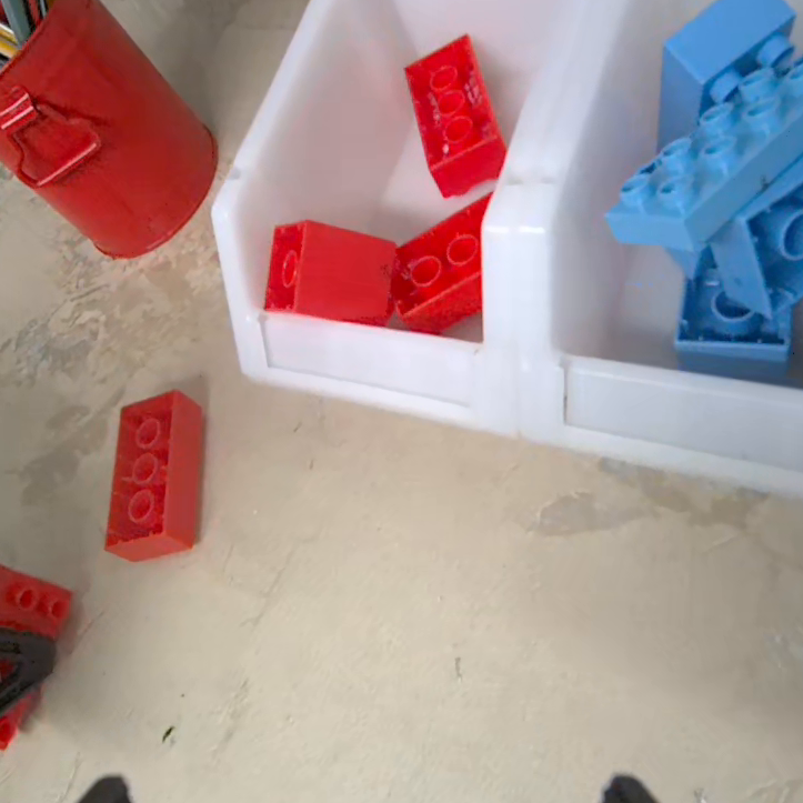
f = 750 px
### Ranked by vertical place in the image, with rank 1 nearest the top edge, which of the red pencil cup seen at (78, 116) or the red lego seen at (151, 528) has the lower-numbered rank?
the red pencil cup

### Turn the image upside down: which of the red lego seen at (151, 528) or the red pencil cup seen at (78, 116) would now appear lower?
the red pencil cup

